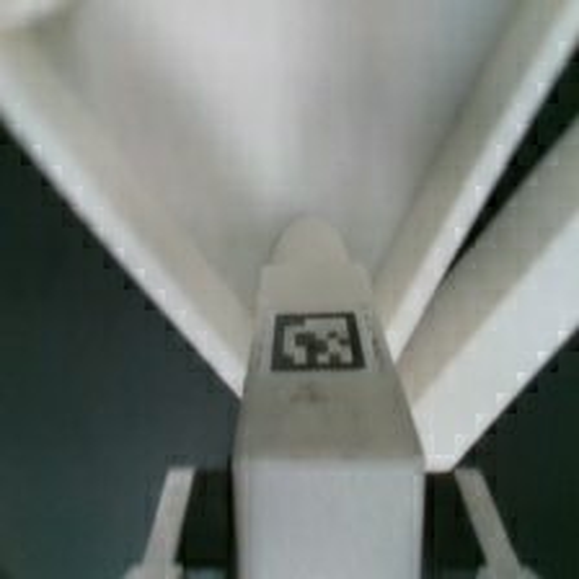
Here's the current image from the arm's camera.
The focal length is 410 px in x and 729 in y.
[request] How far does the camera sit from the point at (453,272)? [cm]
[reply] Estimated at 16.5 cm.
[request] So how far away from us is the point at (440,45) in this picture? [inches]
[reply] 5.7 in or so.
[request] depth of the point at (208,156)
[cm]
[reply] Close to 15.4 cm.
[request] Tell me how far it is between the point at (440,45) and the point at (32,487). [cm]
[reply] Around 19.9 cm, point to point.
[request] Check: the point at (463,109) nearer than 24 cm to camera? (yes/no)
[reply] Yes
